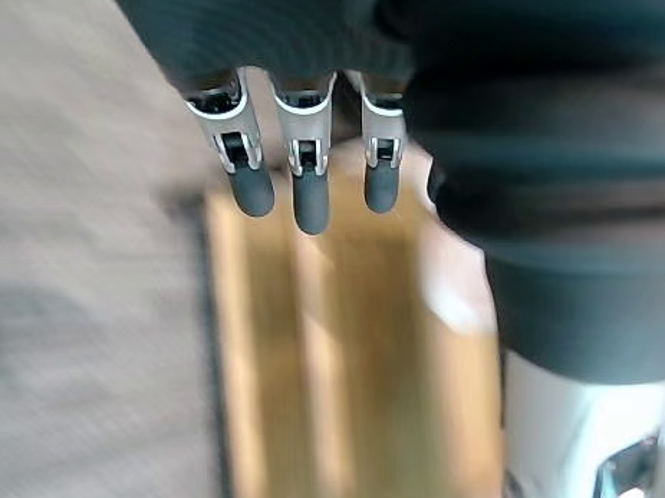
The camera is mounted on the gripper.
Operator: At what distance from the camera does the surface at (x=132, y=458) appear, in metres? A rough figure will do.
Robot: About 0.59m.
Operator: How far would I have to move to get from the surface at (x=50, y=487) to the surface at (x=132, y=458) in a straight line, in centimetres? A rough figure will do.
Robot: approx 10cm
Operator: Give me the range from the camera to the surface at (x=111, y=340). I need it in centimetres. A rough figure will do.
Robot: About 59cm from the camera.
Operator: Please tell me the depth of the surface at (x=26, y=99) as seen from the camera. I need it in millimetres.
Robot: That's 566mm.
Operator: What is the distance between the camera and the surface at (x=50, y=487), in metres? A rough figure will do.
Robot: 0.52m.
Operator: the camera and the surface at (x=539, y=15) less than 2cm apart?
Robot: no
